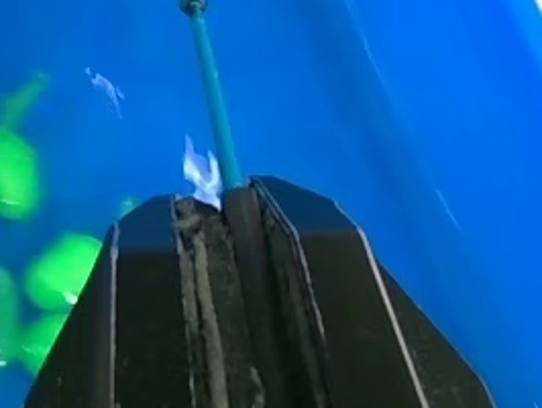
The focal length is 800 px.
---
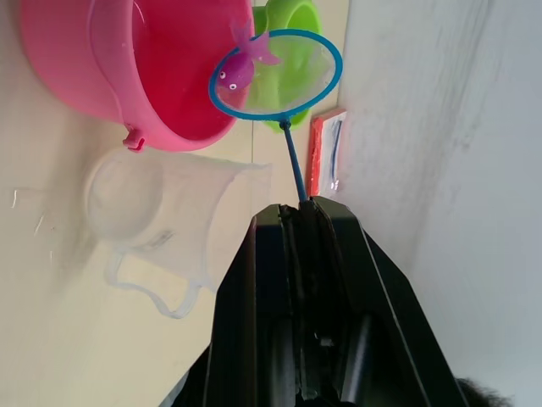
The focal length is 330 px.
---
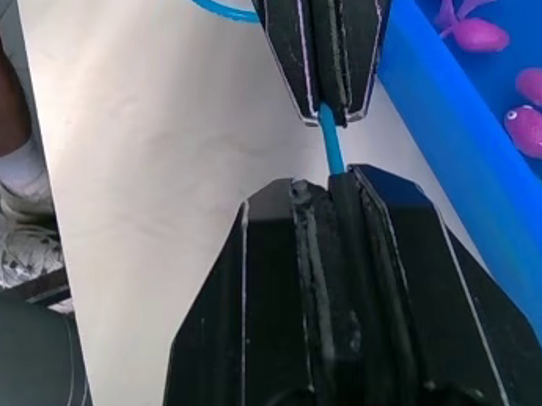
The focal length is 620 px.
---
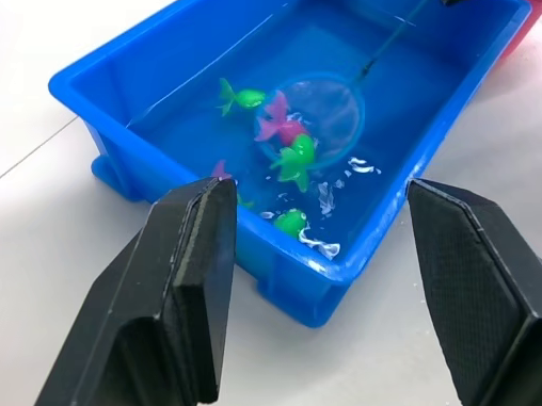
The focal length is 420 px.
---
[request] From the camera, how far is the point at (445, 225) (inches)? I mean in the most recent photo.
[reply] I'd estimate 3.0 inches.
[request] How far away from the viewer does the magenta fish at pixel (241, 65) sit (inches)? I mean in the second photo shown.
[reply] Close to 7.7 inches.
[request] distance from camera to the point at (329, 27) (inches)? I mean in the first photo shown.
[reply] The depth is 10.5 inches.
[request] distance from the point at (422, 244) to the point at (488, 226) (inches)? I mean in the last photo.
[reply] Approximately 0.9 inches.
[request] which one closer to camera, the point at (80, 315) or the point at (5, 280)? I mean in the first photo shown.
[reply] The point at (80, 315), it seems.
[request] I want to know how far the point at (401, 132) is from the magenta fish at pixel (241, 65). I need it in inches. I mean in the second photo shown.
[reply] Just about 24.5 inches.
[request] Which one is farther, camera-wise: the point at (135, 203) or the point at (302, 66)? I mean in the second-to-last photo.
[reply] That's the point at (135, 203).
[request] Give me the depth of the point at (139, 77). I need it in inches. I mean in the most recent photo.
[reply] 10.0 inches.
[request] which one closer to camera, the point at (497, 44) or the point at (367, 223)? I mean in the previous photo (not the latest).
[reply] The point at (367, 223), I think.
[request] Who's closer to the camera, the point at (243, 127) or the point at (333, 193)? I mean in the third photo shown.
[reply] The point at (333, 193) is closer to the camera.
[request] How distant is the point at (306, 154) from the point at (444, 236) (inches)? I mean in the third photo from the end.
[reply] That's roughly 16.5 inches.
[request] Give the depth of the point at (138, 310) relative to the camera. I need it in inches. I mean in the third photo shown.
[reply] I'd say 10.0 inches.
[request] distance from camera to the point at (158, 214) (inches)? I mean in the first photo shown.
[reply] Roughly 3.1 inches.
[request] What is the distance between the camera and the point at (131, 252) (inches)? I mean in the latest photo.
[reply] Approximately 2.5 inches.
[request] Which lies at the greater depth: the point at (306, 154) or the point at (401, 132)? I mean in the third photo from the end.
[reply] The point at (401, 132).
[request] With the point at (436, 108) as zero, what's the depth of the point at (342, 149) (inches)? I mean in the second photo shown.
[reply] The gap is 5.5 inches.
